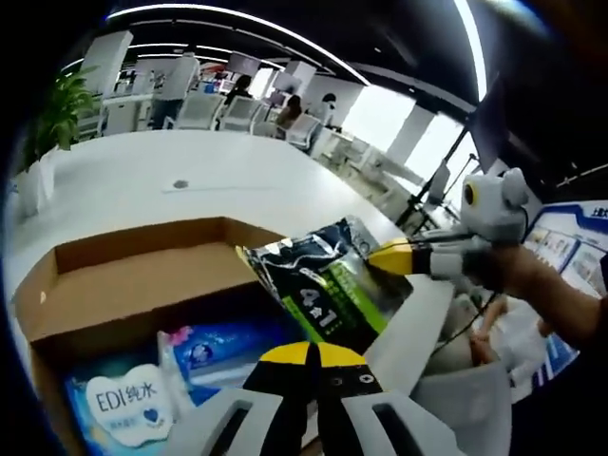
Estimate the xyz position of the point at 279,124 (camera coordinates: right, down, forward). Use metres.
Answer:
(-0.521, -1.866, 2.566)

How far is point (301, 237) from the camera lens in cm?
18.5

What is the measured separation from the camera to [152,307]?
0.11m

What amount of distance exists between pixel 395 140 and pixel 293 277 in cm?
481.2

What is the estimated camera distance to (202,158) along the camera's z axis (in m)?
0.52

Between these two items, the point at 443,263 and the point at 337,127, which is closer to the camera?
the point at 443,263

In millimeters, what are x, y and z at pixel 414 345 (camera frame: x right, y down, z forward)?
(195, 186, 325)

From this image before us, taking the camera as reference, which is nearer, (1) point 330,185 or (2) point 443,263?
(2) point 443,263

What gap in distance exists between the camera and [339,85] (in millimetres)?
4082

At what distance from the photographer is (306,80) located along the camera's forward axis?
4149 millimetres

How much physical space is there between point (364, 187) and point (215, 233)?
12.995 feet

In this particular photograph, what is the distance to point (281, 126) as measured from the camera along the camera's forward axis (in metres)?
2.54

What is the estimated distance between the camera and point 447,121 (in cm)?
289.8

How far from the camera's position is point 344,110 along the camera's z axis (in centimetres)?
426.9

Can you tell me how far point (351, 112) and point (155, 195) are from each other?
5.29 meters

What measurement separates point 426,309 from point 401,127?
15.238 ft

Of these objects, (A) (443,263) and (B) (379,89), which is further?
(B) (379,89)

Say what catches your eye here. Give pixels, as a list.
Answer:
- box [115, 285]
- blue wipes pack [119, 403]
